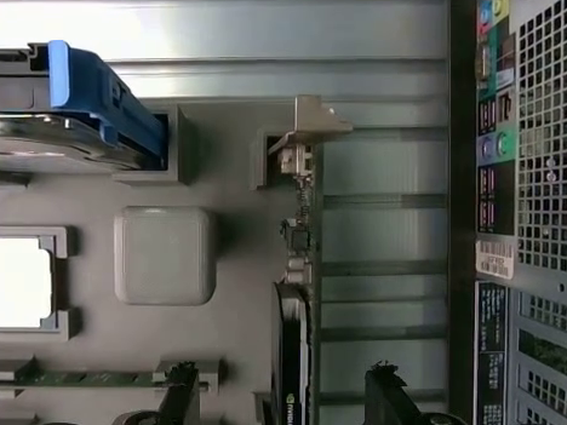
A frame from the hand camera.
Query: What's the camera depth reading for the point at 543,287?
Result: approximately 213 millimetres
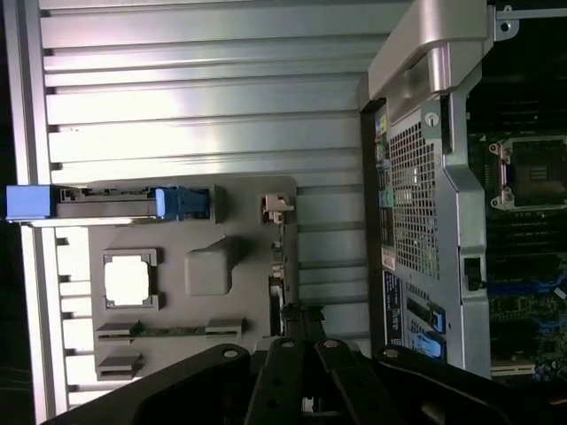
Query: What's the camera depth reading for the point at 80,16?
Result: approximately 364 millimetres
